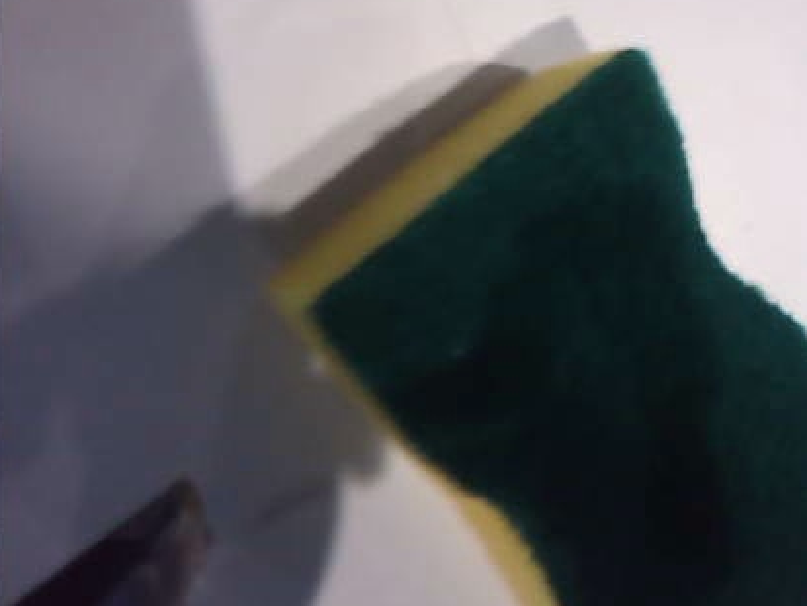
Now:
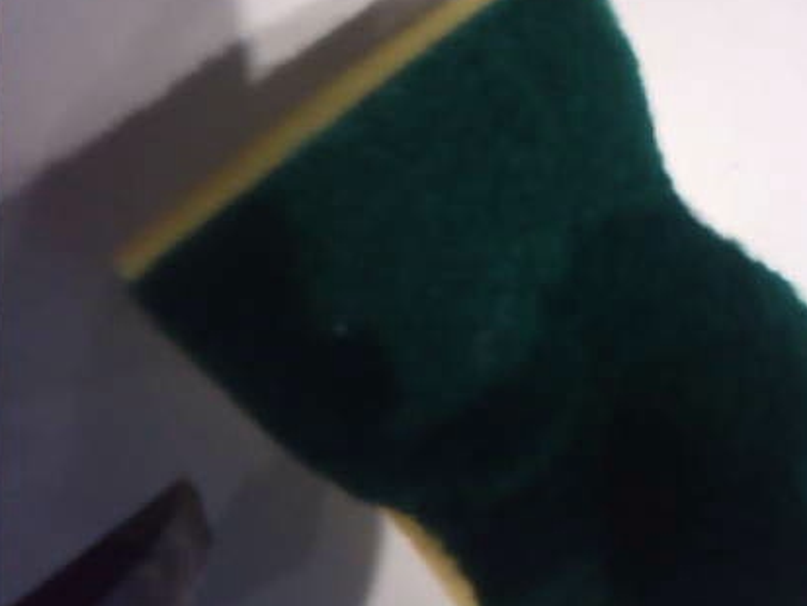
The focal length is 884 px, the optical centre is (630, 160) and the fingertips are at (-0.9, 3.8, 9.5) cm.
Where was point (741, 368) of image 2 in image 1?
[763, 393]
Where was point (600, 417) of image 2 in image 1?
[650, 430]
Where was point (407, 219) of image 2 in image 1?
[509, 262]
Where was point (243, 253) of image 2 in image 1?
[392, 283]
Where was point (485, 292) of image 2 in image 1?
[563, 324]
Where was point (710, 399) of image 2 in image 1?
[737, 420]
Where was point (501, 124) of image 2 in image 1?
[580, 187]
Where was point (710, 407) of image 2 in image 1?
[737, 427]
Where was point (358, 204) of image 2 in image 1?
[474, 247]
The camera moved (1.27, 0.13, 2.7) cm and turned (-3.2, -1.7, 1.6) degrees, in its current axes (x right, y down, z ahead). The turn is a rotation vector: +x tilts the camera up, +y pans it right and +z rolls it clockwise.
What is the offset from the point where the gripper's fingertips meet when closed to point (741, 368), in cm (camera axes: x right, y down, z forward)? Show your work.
Same point in image 1: (763, 393)
Lens distortion: small
Corrected for the turn = (763, 393) rotated by (3.2, 1.7, -1.6) degrees = (794, 338)
Parallax in x = 794 − 741 = 53 px
Pixels from centre = 794 − 630 = 164 px
Depth = (focal length × move right − pixels from centre × move ahead) / parallax = (884 × 1.27 − 164 × 2.7) / 53 = (1122.68 − 442.8) / 53 = 679.88 / 53 = 12.8 cm
Right of the camera = (x − centre x) × depth / focal length = (741 − 630) × 12.8 / 884 = 1.6 cm
Down from the camera = (y − centre y) × depth / focal length = (368 − 160) × 12.8 / 884 = 3.0 cm
Offset = (right, down, depth) − fingertips = (1.6, 3.0, 12.8) − (-0.9, 3.8, 9.5) = (2.5, -0.8, 3.3) cm
If I closed now, would that point be between the fingertips? no
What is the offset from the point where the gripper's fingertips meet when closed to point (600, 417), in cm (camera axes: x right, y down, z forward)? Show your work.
Same point in image 1: (650, 430)
Lens distortion: small
Corrected for the turn = (650, 430) rotated by (3.2, 1.7, -1.6) degrees = (683, 376)
Parallax in x = 683 − 600 = 83 px
Pixels from centre = 683 − 630 = 53 px
Depth = (focal length × move right − pixels from centre × move ahead) / parallax = (884 × 1.27 − 53 × 2.7) / 83 = (1122.68 − 143.1) / 83 = 979.58 / 83 = 11.8 cm
Right of the camera = (x − centre x) × depth / focal length = (600 − 630) × 11.8 / 884 = -0.4 cm
Down from the camera = (y − centre y) × depth / focal length = (417 − 160) × 11.8 / 884 = 3.4 cm
Offset = (right, down, depth) − fingertips = (-0.4, 3.4, 11.8) − (-0.9, 3.8, 9.5) = (0.5, -0.4, 2.3) cm
If I closed now, would that point be between the fingertips? no
